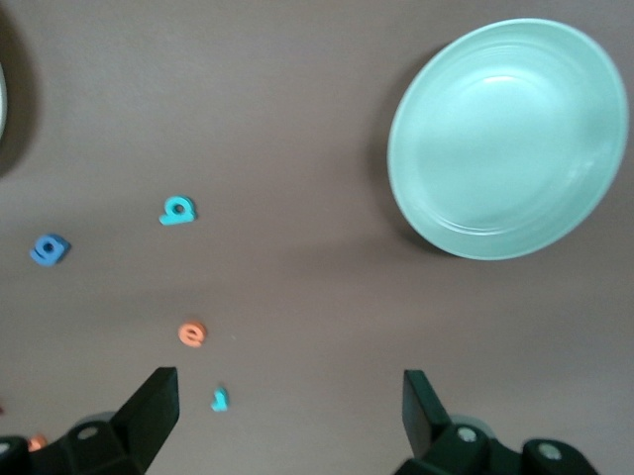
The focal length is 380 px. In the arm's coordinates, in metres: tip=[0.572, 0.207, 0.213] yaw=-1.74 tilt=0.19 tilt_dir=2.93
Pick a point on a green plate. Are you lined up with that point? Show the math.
Green plate: pixel (509, 133)
Going straight down, the gripper lands at: (307, 232)
Error right in the picture ≈ 0.180 m
Error up in the picture ≈ 0.093 m
Picture right, in the arm's axes = (cos(yaw), sin(yaw)) = (cos(-1.74), sin(-1.74)) = (-0.168, -0.986)
Picture up, in the arm's axes = (-sin(yaw), cos(yaw)) = (0.986, -0.168)
Move = error right × picture right + error up × picture up = 0.180 × (-0.168, -0.986) + 0.093 × (0.986, -0.168) = (0.061, -0.193) m
Target = tip + move = (0.572, 0.207) + (0.061, -0.193) = (0.633, 0.014) m
Distance to move = √(0.061² + (-0.193)²) = 0.202 m
Lined up (within 0.02 m)? 0.202 ≥ 0.02, so no
